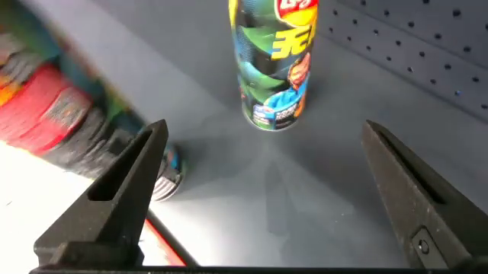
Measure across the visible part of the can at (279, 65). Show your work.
Actual size ≈ 5.5 cm
Opposite edges: (237, 65), (309, 65)
Size in pixels = 309 - 237 = 72 px
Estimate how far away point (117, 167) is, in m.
0.09
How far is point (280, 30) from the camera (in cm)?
15.0
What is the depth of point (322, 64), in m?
0.30
